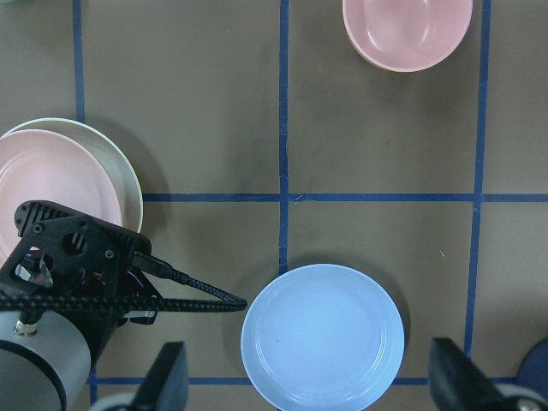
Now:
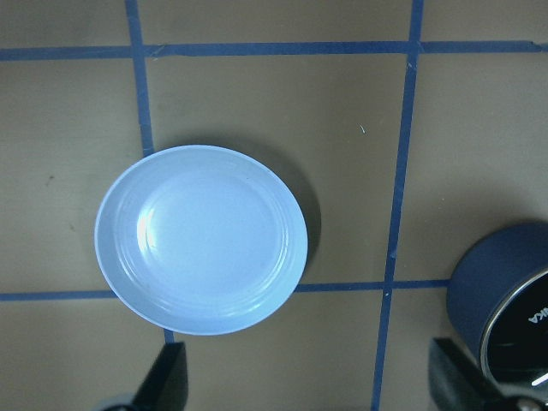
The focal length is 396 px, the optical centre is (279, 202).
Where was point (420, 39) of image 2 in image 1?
[482, 192]
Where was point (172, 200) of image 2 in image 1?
[297, 304]
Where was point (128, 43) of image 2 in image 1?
[278, 192]
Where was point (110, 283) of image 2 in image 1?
[247, 371]
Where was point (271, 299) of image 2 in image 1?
[371, 389]
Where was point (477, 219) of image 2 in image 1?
[534, 325]
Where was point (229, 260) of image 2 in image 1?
[337, 355]
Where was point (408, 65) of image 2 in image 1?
[474, 209]
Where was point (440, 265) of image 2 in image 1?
[507, 364]
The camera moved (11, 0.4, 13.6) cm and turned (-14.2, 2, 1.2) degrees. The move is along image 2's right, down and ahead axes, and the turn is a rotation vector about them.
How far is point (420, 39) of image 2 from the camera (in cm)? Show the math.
In image 1: (482, 192)
Lens distortion: small
Corrected for the turn = (482, 192) rotated by (14.2, -2, -1.2) degrees = (471, 88)
Shift in x = 471 - 420 = 51 px
Pixels from centre = 471 - 279 = 192 px
Depth = (focal length * move right - pixels from centre * move ahead) / shift = (396 * 11 - 192 * 13.6) / 51 = (4356 - 2611.2) / 51 = 1744.8 / 51 = 34.2 cm
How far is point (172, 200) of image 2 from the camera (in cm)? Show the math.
In image 1: (297, 304)
Lens distortion: small
Corrected for the turn = (297, 304) rotated by (14.2, -2, -1.2) degrees = (284, 203)
Shift in x = 284 - 172 = 112 px
Pixels from centre = 284 - 279 = 5 px
Depth = (focal length * move right - pixels from centre * move ahead) / shift = (396 * 11 - 5 * 13.6) / 112 = (4356 - 68) / 112 = 4288 / 112 = 38.3 cm
